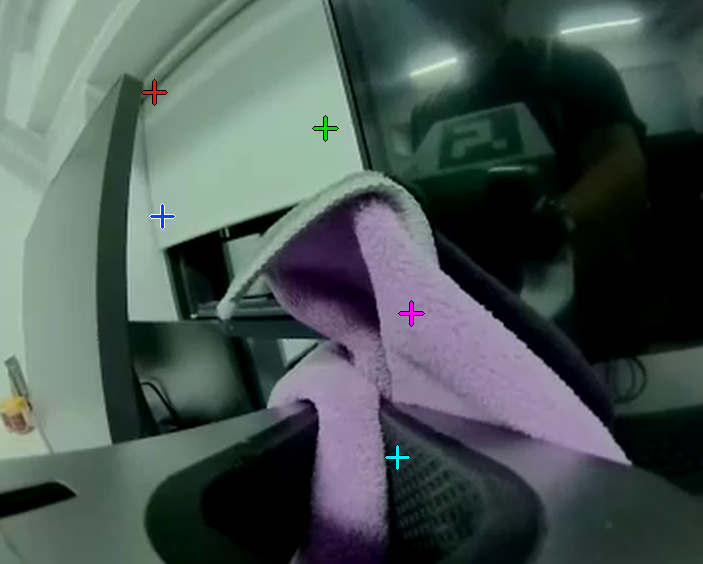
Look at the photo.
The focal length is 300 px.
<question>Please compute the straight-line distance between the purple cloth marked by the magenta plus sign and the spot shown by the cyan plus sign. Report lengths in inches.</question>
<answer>2.0</answer>
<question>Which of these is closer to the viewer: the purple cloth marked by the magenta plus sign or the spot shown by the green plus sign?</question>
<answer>purple cloth marked by the magenta plus sign</answer>
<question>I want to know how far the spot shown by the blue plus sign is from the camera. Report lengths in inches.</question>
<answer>36.8</answer>
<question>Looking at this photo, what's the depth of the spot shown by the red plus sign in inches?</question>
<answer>33.7</answer>
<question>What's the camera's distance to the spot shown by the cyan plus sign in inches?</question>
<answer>3.8</answer>
